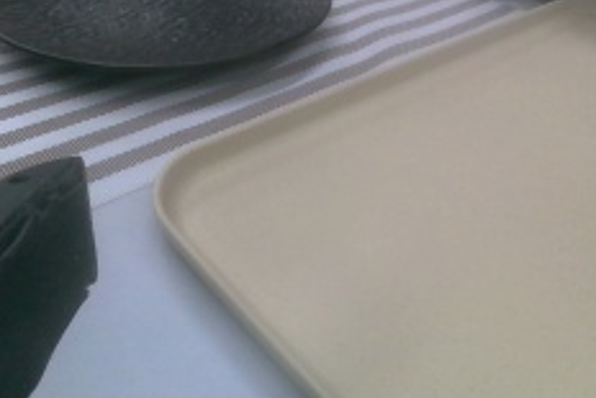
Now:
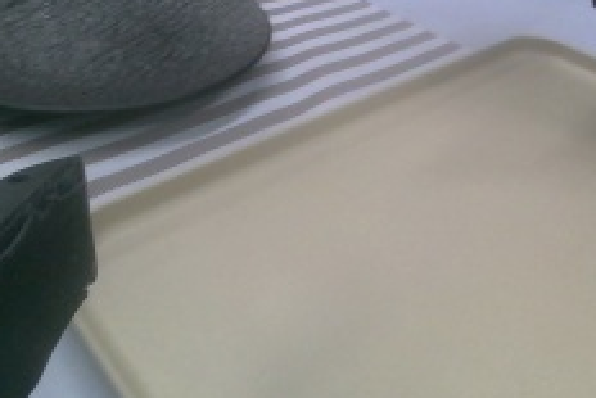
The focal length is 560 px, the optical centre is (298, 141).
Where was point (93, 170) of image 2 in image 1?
[176, 125]
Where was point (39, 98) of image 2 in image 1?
[119, 59]
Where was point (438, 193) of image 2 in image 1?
[512, 138]
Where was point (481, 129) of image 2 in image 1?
[547, 81]
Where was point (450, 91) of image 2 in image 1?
[512, 47]
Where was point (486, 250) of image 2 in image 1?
[568, 187]
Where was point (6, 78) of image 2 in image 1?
[83, 44]
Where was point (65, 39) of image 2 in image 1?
[132, 11]
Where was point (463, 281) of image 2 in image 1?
[549, 214]
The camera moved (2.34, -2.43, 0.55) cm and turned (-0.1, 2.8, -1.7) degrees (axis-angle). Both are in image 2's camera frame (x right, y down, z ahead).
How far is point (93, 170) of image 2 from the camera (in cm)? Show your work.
Same point in image 1: (176, 125)
Lens distortion: small
With the camera's turn undone = (176, 125) rotated by (0.1, -2.8, 1.7) degrees = (148, 120)
Disparity in x = 148 - 93 = 55 px
Pixels from centre = 148 - 298 = -150 px
Depth = (focal length · move right - pixels from centre · move ahead) / disparity = (560 · 2.34 - (-150) · 0.55) / 55 = (1310.4 - (-82.5)) / 55 = 1392.9 / 55 = 25.3 cm
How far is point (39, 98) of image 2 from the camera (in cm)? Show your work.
Same point in image 1: (119, 59)
Lens distortion: small
With the camera's turn undone = (119, 59) rotated by (0.1, -2.8, 1.7) degrees = (91, 51)
Disparity in x = 91 - 39 = 52 px
Pixels from centre = 91 - 298 = -207 px
Depth = (focal length · move right - pixels from centre · move ahead) / disparity = (560 · 2.34 - (-207) · 0.55) / 52 = (1310.4 - (-113.85)) / 52 = 1424.25 / 52 = 27.4 cm
